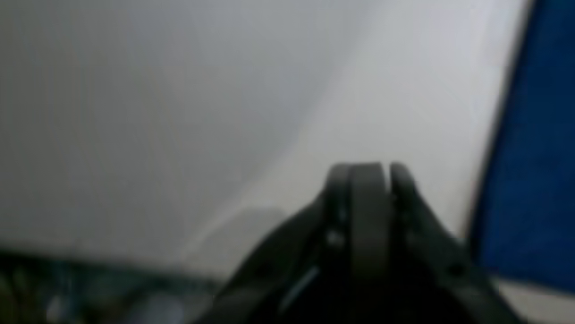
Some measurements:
Prompt: Quick sanity check: the spot at (467, 174) more than 9 centimetres out from the camera? (Y/N)
Response: Y

Prompt: Please report the distance between the lens and the spot at (520, 222). A rough figure will do. Write numbers in words.
Response: seventeen centimetres

Prompt: what is distance of the spot at (477, 86) to the camera
A rough figure will do. Write numbers in words.
Response: seventeen centimetres

Prompt: distance camera the spot at (506, 12)
A rough figure will do. Write numbers in words.
Response: seventeen centimetres

Prompt: the depth at the spot at (508, 322)? A rough figure will do. Write numbers in words.
Response: seven centimetres

Prompt: From where this photo was taken, how far away is the spot at (452, 108)? A rough figure will do. Write numbers in words.
Response: seventeen centimetres

Prompt: Tell me how far it is between the spot at (520, 222) and the spot at (508, 322). A rough figure will do. Write numbers in words.
Response: eleven centimetres

